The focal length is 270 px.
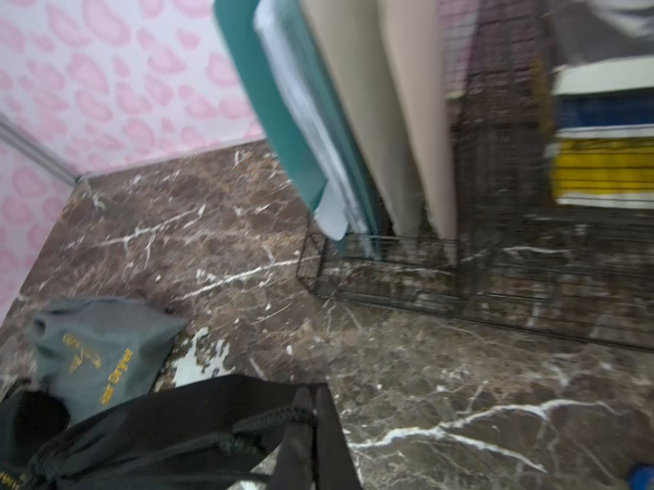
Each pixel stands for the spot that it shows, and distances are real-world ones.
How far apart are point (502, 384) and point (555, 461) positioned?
67 millimetres

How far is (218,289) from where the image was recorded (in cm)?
43.8

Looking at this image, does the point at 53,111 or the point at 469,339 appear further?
the point at 53,111

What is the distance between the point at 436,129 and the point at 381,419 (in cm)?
28.7

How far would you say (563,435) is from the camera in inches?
11.03

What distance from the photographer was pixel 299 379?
0.351m

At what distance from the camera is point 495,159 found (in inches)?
16.90

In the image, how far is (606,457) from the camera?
26.7 centimetres

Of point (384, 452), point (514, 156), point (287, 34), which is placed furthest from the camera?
point (514, 156)

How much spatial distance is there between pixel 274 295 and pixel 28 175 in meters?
0.734

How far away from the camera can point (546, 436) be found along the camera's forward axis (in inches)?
11.10

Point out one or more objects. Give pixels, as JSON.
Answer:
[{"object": "braided cord", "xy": [260, 419]}]

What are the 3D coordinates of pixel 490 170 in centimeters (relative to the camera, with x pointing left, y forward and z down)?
(-23.9, 42.3, -10.3)

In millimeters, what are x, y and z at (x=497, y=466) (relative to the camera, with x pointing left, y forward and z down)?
(-166, 279, 202)

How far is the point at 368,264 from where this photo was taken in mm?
399

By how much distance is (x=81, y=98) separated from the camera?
0.543 metres

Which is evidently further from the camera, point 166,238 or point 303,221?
point 166,238

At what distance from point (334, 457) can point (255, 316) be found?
0.360 meters
